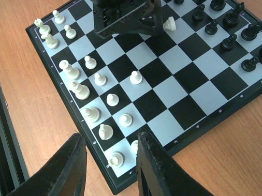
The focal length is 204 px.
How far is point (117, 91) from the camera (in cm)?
27.0
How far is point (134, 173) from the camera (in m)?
0.23
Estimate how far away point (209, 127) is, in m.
0.24
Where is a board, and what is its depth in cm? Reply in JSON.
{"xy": [191, 124], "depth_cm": 24.0}
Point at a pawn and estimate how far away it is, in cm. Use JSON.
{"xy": [169, 25], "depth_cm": 28.7}
